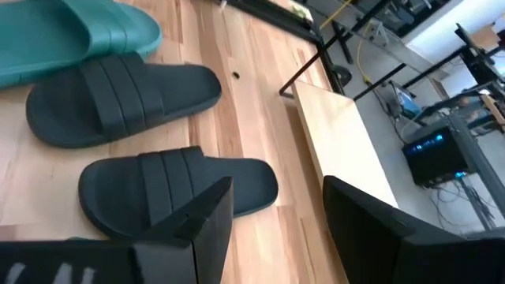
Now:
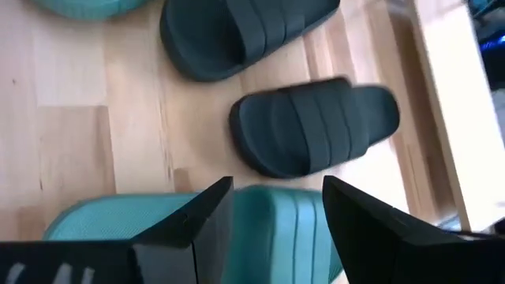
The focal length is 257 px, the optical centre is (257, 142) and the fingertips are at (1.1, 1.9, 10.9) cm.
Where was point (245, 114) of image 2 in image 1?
[94, 175]
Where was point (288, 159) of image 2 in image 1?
[138, 218]
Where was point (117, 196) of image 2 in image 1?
out of view
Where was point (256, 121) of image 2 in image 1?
[105, 181]
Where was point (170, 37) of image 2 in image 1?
[29, 109]
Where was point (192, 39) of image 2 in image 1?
[56, 112]
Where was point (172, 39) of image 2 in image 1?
[30, 111]
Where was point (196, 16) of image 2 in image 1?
[66, 96]
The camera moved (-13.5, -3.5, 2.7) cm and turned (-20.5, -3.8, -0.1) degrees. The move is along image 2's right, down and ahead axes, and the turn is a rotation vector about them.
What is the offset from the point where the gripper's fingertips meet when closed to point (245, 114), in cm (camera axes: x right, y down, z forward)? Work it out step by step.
Same point in image 1: (94, 175)
Lens distortion: small
With the camera's turn undone = (94, 175) rotated by (20.5, 3.8, 0.1) degrees = (114, 82)
Parallax in x = 114 - 245 = -131 px
Pixels from centre = 114 - 257 = -143 px
Depth = (focal length * move right - pixels from centre * move ahead) / parallax = (257 * (-13.5) - (-143) * 2.7) / (-131) = (-3469.5 - (-386.1)) / (-131) = -3083.4 / (-131) = 23.5 cm
Right of the camera = (x - centre x) * depth / focal length = (245 - 257) * 23.5 / 257 = -1.1 cm
Down from the camera = (y - centre y) * depth / focal length = (114 - 142) * 23.5 / 257 = -2.6 cm
From the fingertips = (right, down, depth) - fingertips = (-1.1, -2.6, 23.5) - (1.1, 1.9, 10.9) = (-2.2, -4.5, 12.6) cm
Between the fingers? no
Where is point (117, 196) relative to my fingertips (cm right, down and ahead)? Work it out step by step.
Same point in image 1: out of view, so can't triangulate
Estimated depth: about 17.0 cm
Right of the camera = (x - centre x) * depth / focal length = (117 - 257) * 17.0 / 257 = -9.3 cm
Down from the camera = (y - centre y) * depth / focal length = (196 - 142) * 17.0 / 257 = 3.6 cm
From the fingertips = (right, down, depth) - fingertips = (-9.3, 3.6, 17.0) - (1.1, 1.9, 10.9) = (-10.4, 1.7, 6.1) cm
Between the fingers? no
